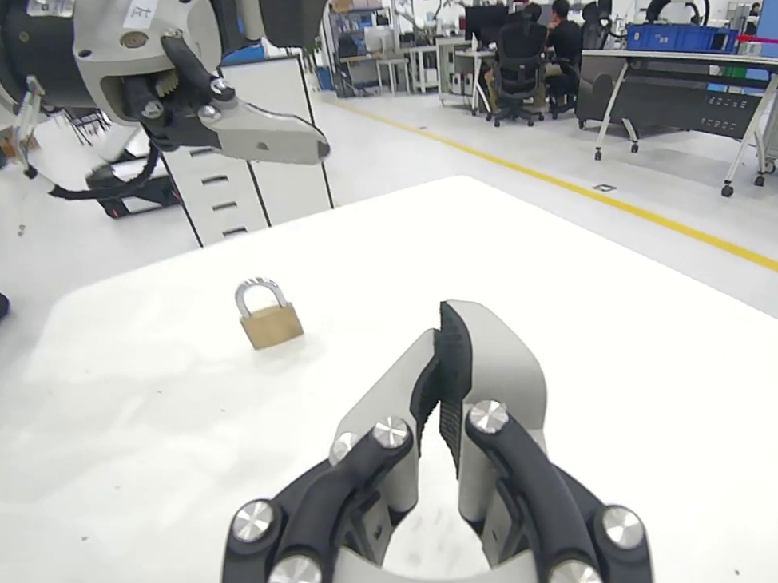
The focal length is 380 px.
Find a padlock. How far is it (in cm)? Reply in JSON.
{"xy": [269, 327], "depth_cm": 33.0}
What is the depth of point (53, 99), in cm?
17.1
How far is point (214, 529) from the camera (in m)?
0.209
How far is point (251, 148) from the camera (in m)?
0.182
